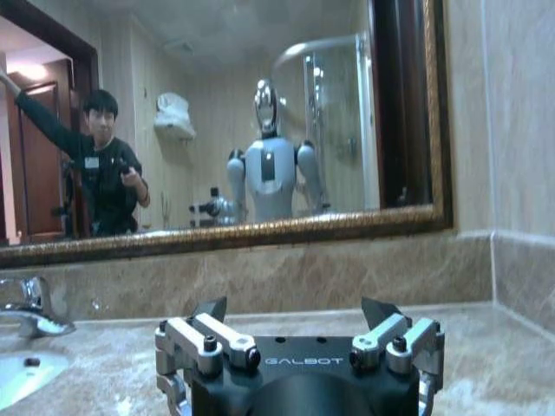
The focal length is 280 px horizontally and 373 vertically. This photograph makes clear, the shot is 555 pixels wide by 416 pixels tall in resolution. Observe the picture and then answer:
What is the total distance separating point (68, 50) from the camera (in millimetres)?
2166

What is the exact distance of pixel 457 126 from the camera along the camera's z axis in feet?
2.165

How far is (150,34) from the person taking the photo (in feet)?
8.239

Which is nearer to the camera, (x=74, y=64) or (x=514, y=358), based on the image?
(x=514, y=358)

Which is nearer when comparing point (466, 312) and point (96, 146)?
point (466, 312)

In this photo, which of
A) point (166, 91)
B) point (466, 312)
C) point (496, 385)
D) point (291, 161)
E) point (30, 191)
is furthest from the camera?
point (166, 91)

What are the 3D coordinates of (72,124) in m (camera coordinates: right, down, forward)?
(-1.575, -0.511, 2.122)

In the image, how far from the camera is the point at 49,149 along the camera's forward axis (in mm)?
2096

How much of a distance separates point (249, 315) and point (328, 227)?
26.3cm

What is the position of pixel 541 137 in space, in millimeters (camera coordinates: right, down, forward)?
(465, -102, 496)

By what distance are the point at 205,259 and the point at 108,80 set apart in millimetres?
2109

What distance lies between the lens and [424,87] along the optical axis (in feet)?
2.109

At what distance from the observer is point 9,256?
0.821 meters

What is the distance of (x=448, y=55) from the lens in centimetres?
65.9

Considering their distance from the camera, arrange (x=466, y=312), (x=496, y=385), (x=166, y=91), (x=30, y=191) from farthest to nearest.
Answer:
(x=166, y=91)
(x=30, y=191)
(x=466, y=312)
(x=496, y=385)

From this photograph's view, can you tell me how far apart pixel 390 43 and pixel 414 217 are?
124.4 centimetres

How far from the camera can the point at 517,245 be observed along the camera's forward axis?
55.4 centimetres

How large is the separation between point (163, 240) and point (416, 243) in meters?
0.637

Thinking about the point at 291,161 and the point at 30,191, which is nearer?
the point at 291,161

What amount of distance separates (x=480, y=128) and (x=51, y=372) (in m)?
0.989

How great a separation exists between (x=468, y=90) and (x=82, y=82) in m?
2.506

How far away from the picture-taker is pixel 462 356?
0.452 meters

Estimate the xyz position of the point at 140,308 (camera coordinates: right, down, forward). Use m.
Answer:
(-0.386, 0.195, 0.774)
